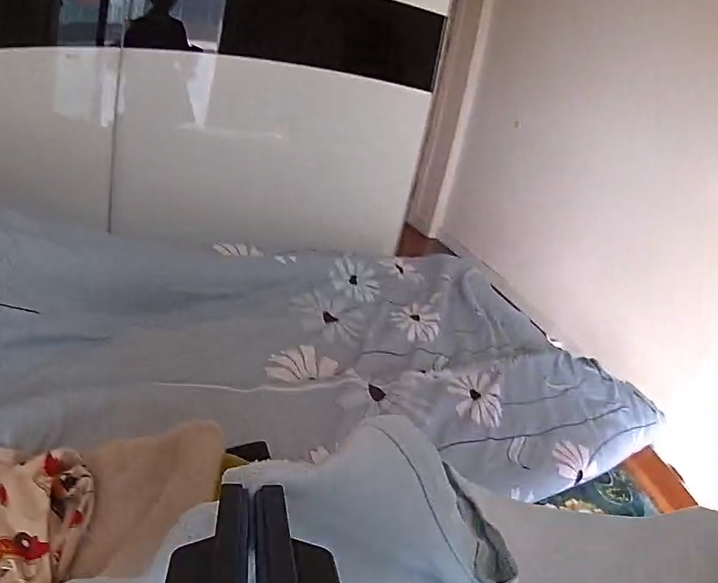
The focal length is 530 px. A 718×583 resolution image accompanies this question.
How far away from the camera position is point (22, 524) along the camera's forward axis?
1.446 ft

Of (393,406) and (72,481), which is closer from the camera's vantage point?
(72,481)

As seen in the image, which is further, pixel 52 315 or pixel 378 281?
pixel 378 281

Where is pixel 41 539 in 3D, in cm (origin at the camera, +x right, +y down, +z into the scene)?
(-32.3, 25.7, 43.7)

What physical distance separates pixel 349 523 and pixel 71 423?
2.227 feet

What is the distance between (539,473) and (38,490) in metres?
0.789

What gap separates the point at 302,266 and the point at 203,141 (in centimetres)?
51.3

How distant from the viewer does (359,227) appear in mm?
1787

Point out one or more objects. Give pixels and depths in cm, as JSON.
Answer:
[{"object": "wardrobe", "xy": [139, 10], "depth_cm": 124.1}, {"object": "blue daisy quilt", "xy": [78, 346], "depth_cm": 85.8}, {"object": "beige garment", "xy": [139, 483], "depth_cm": 54.4}]

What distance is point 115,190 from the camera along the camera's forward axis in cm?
142.4

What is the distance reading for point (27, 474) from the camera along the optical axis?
498mm

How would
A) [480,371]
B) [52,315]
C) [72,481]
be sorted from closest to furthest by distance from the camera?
[72,481] → [52,315] → [480,371]

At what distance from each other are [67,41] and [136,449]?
47.19 inches

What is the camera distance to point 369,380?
101.7 cm

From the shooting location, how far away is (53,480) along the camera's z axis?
1.669 ft

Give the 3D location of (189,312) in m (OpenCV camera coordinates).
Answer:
(-0.345, 0.040, 1.050)

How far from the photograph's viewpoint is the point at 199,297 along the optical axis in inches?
41.90

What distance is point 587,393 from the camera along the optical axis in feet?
3.726
